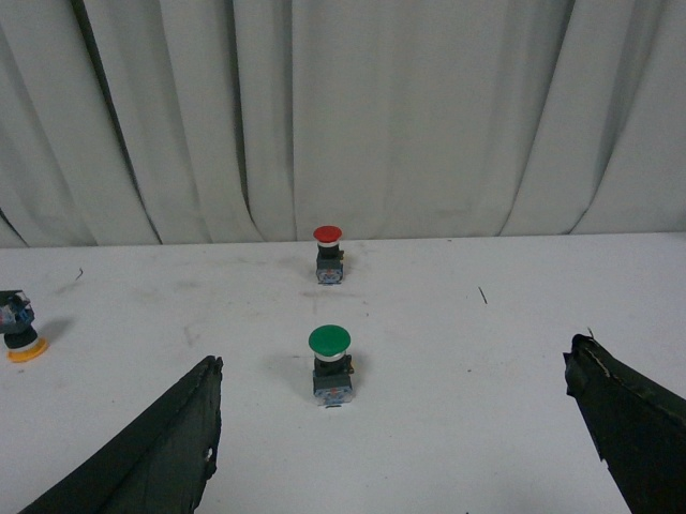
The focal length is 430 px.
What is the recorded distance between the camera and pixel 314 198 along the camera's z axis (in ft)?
2.123

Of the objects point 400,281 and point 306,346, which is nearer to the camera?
point 306,346

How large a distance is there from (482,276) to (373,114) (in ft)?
0.888

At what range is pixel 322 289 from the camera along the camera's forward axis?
0.583 meters

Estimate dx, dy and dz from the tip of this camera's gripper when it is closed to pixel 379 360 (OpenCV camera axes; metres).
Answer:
(0.032, 0.084, 0.363)

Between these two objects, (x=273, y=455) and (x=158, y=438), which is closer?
(x=158, y=438)

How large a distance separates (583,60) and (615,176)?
0.184 metres

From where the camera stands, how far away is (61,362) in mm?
476

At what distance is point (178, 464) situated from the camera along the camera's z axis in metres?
0.078

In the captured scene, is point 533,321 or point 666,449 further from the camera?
point 533,321

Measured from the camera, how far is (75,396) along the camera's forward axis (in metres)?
0.432

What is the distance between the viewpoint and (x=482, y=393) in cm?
42.0

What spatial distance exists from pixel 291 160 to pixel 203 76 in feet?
0.510

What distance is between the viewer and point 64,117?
0.565 m

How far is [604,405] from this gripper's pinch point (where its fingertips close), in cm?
4.9

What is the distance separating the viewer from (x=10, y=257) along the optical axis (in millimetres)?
688

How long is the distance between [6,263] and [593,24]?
35.19 inches

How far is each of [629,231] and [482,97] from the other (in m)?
0.360

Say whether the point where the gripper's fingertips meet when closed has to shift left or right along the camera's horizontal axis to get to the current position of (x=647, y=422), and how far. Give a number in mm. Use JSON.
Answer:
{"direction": "right", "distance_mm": 47}

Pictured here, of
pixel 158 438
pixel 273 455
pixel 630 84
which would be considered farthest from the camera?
pixel 630 84

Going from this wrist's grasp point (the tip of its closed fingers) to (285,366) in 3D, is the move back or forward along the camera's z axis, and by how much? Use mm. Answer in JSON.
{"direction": "forward", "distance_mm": 359}

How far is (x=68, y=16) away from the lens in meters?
0.503

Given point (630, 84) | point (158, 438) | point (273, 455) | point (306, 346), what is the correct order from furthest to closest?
point (630, 84) > point (306, 346) > point (273, 455) > point (158, 438)

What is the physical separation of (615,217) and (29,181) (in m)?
0.911

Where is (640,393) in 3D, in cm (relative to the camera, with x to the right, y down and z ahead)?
(5.5, 2.4, 7.8)

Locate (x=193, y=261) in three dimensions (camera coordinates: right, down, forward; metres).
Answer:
(-0.232, -0.001, 0.660)

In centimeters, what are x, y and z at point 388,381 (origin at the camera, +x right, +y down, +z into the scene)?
(4.6, 12.2, 43.7)
